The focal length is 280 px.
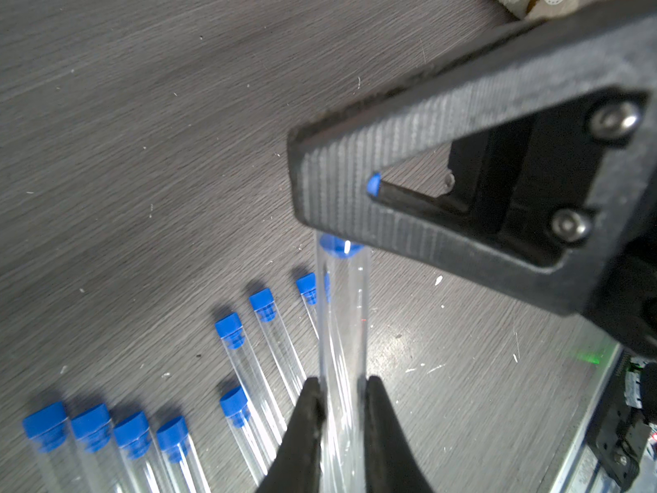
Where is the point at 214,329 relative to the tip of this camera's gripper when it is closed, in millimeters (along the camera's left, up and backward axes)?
(80, -6, -97)

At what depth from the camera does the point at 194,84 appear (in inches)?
8.29

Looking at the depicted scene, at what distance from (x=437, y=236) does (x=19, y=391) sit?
233 millimetres

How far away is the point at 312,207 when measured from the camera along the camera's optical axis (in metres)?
0.061

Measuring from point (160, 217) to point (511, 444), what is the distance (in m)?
0.360

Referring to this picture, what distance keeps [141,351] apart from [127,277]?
0.148 ft

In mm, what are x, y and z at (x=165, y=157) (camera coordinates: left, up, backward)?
(116, 60, -197)

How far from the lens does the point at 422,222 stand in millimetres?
62

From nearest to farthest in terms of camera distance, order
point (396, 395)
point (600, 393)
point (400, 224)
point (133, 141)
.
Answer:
point (400, 224)
point (133, 141)
point (396, 395)
point (600, 393)

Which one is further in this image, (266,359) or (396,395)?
(396,395)

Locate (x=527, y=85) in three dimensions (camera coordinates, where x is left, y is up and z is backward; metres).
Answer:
(-0.036, 0.027, -0.049)

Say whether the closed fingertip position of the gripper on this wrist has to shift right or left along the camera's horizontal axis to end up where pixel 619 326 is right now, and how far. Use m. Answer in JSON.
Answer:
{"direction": "right", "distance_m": 0.064}

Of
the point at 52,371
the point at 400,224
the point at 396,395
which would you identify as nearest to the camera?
the point at 400,224

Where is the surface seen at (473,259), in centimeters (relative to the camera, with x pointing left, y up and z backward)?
(-3.5, -0.3, -6.5)

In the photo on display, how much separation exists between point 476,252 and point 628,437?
0.415 m

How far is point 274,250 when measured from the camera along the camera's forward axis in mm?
213

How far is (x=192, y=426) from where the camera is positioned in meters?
0.183

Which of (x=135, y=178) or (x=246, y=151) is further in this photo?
(x=246, y=151)

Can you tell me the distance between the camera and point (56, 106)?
18.0 cm

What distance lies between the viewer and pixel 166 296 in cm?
18.7

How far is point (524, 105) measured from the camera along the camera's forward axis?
0.164ft

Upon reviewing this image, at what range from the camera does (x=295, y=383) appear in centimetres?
20.6

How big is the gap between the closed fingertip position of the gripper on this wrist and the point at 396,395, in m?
0.162

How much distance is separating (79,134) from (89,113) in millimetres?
15

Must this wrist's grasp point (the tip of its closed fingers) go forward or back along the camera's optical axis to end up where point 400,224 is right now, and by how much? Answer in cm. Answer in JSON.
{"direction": "back", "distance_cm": 3.4}

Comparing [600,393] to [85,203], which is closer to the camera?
[85,203]

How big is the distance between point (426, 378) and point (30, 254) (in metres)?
0.294
